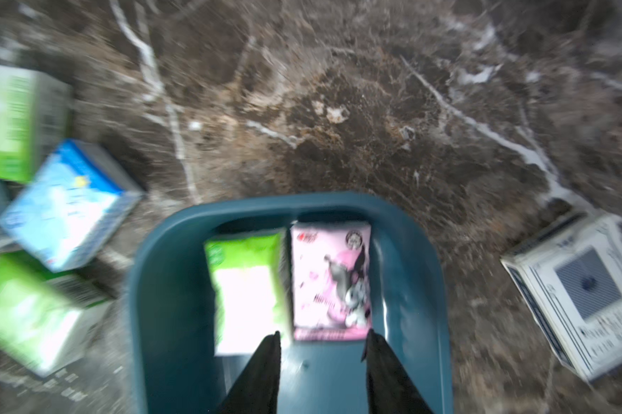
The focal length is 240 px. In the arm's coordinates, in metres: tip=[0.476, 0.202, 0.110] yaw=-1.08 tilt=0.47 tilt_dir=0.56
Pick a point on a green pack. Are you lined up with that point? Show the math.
Green pack: at (247, 288)
Spot straight below the gripper: (324, 293)
Offset right in the picture ≈ -0.050 m
Offset up in the picture ≈ 0.003 m
Picture right, in the arm's axes = (cos(yaw), sin(yaw)) = (cos(-1.08), sin(-1.08)) = (0.471, -0.882)
Picture up, in the arm's axes = (-sin(yaw), cos(yaw)) = (0.882, 0.471)
Move = offset right × picture right + offset up × picture up = -0.050 × (0.471, -0.882) + 0.003 × (0.882, 0.471) = (-0.021, 0.046) m
Target = tip + move = (0.476, 0.202) + (-0.021, 0.046) = (0.455, 0.248) m
Length of the move = √((-0.021)² + 0.046²) = 0.051 m
Lined up (within 0.02 m)? 0.051 ≥ 0.02, so no
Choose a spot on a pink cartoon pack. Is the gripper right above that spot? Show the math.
Pink cartoon pack: at (330, 280)
Spot straight below the gripper: (324, 293)
Offset right in the picture ≈ 0.004 m
Offset up in the picture ≈ 0.008 m
Picture right, in the arm's axes = (cos(yaw), sin(yaw)) = (cos(-1.08), sin(-1.08)) = (0.471, -0.882)
Picture up, in the arm's axes = (-sin(yaw), cos(yaw)) = (0.882, 0.471)
Move = offset right × picture right + offset up × picture up = 0.004 × (0.471, -0.882) + 0.008 × (0.882, 0.471) = (0.009, 0.000) m
Target = tip + move = (0.476, 0.202) + (0.009, 0.000) = (0.485, 0.202) m
Length of the move = √(0.009² + 0.000²) = 0.009 m
Lined up (within 0.02 m)? 0.009 < 0.02, so yes
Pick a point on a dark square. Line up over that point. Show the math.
Dark square: at (587, 294)
Spot straight below the gripper: (324, 293)
Offset right in the picture ≈ 0.175 m
Offset up in the picture ≈ -0.003 m
Picture right, in the arm's axes = (cos(yaw), sin(yaw)) = (cos(-1.08), sin(-1.08)) = (0.471, -0.882)
Picture up, in the arm's axes = (-sin(yaw), cos(yaw)) = (0.882, 0.471)
Move = offset right × picture right + offset up × picture up = 0.175 × (0.471, -0.882) + (-0.003) × (0.882, 0.471) = (0.080, -0.156) m
Target = tip + move = (0.476, 0.202) + (0.080, -0.156) = (0.556, 0.046) m
Length of the move = √(0.080² + (-0.156)²) = 0.175 m
Lined up to begin with (within 0.02 m)? 0.175 ≥ 0.02, so no
